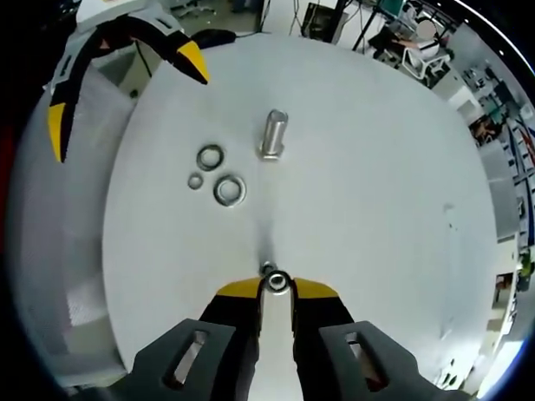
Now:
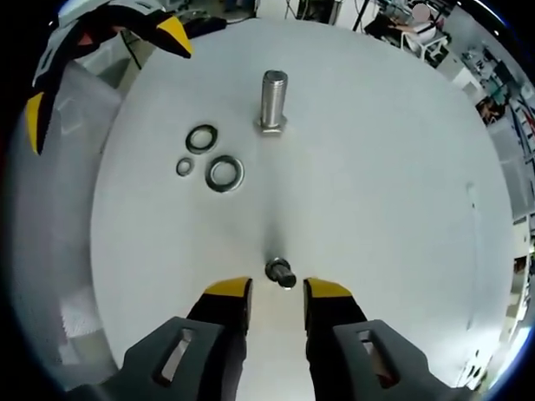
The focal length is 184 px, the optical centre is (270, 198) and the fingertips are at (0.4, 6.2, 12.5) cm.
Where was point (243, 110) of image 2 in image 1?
[247, 134]
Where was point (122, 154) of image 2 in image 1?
[135, 163]
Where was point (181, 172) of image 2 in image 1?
[192, 186]
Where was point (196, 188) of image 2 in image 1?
[204, 201]
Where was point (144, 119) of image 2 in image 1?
[156, 131]
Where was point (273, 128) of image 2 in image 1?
[272, 154]
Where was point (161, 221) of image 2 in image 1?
[173, 227]
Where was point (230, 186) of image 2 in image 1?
[234, 201]
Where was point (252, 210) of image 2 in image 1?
[251, 223]
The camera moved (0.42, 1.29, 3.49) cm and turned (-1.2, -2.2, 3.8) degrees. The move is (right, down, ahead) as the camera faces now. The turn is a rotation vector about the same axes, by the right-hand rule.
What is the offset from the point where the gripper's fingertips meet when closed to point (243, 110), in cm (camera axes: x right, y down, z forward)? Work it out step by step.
Match in image 1: (247, 134)
Lens distortion: too large to triangulate
Depth by eye ~ 18.3 cm
Right of the camera ~ -3.0 cm
Down from the camera ~ -9.6 cm
Offset = (right, down, depth) - fingertips = (-3.0, -9.6, 18.3) - (0.4, 6.2, 12.5) = (-3.4, -15.8, 5.8) cm
Between the fingers? no
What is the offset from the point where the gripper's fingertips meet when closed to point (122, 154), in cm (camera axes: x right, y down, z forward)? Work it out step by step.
Match in image 1: (135, 163)
Lens distortion: too large to triangulate
Depth by eye ~ 16.4 cm
Right of the camera ~ -17.8 cm
Down from the camera ~ -5.3 cm
Offset = (right, down, depth) - fingertips = (-17.8, -5.3, 16.4) - (0.4, 6.2, 12.5) = (-18.2, -11.5, 3.9) cm
Between the fingers? no
